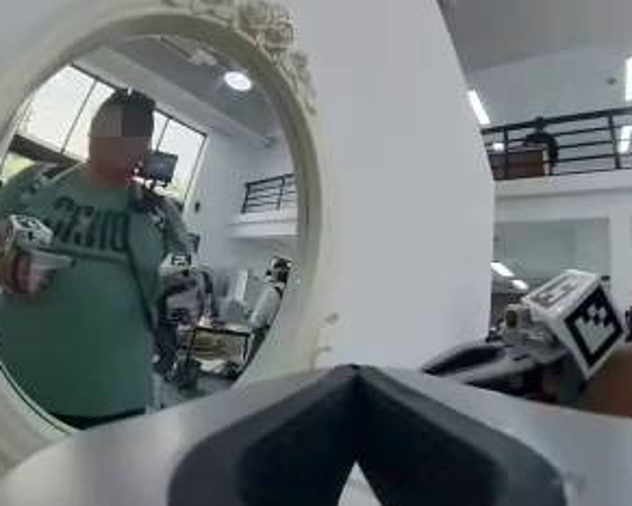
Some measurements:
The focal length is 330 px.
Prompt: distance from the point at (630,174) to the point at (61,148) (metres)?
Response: 4.12

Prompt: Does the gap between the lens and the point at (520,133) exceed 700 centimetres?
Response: No

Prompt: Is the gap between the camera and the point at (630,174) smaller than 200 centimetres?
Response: No

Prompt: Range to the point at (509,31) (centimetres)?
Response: 378

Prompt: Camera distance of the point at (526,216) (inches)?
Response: 123

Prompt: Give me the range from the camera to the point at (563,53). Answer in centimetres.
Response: 352

